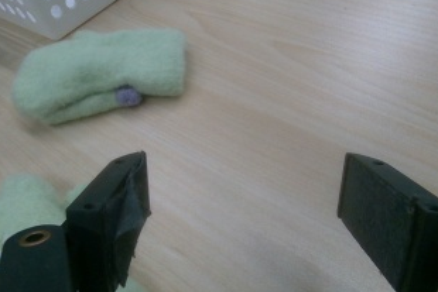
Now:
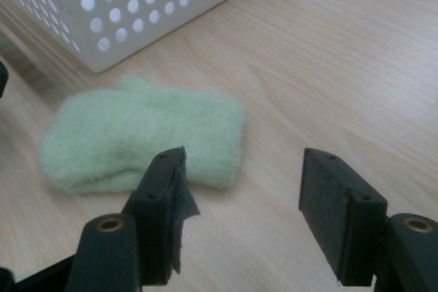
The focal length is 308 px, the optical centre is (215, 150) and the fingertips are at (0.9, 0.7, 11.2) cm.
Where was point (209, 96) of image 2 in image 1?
[153, 30]
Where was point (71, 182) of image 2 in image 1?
[45, 109]
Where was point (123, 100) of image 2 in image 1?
[80, 44]
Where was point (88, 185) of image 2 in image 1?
[60, 112]
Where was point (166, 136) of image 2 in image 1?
[119, 59]
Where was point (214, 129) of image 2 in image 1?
[160, 50]
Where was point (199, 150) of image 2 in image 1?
[150, 65]
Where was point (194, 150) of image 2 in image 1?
[145, 66]
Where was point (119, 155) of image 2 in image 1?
[82, 79]
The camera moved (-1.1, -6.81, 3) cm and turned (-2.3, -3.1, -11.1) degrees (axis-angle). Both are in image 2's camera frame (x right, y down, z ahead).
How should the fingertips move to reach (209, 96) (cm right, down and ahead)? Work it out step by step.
In image 1: (153, 30)
Lens distortion: small
With the camera's turn undone = (153, 30) rotated by (2.3, 3.1, 11.1) degrees = (195, 8)
Shift in y = 8 - 96 = -88 px
Pixels from centre = 8 - 150 = -142 px
Depth = (focal length × move down - pixels from centre × move ahead) / shift = (308 × (-6.81) - (-142) × 3) / (-88) = (-2097.48 - (-426)) / (-88) = -1671.48 / (-88) = 19.0 cm
Right of the camera = (x - centre x) × depth / focal length = (209 - 215) × 19.0 / 308 = -0.4 cm
Down from the camera = (y - centre y) × depth / focal length = (96 - 150) × 19.0 / 308 = -3.3 cm
Offset = (right, down, depth) - fingertips = (-0.4, -3.3, 19.0) - (0.9, 0.7, 11.2) = (-1.3, -4.0, 7.8) cm
Is that point where the fingertips would close? no
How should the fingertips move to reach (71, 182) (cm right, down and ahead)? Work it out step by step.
In image 1: (45, 109)
Lens distortion: small
With the camera's turn undone = (45, 109) rotated by (2.3, 3.1, 11.1) degrees = (77, 68)
Shift in y = 68 - 182 = -114 px
Pixels from centre = 68 - 150 = -82 px
Depth = (focal length × move down - pixels from centre × move ahead) / shift = (308 × (-6.81) - (-82) × 3) / (-114) = (-2097.48 - (-246)) / (-114) = -1851.48 / (-114) = 16.2 cm
Right of the camera = (x - centre x) × depth / focal length = (71 - 215) × 16.2 / 308 = -7.6 cm
Down from the camera = (y - centre y) × depth / focal length = (182 - 150) × 16.2 / 308 = 1.7 cm
Offset = (right, down, depth) - fingertips = (-7.6, 1.7, 16.2) - (0.9, 0.7, 11.2) = (-8.5, 1.0, 5.0) cm
Is that point where the fingertips would close? no
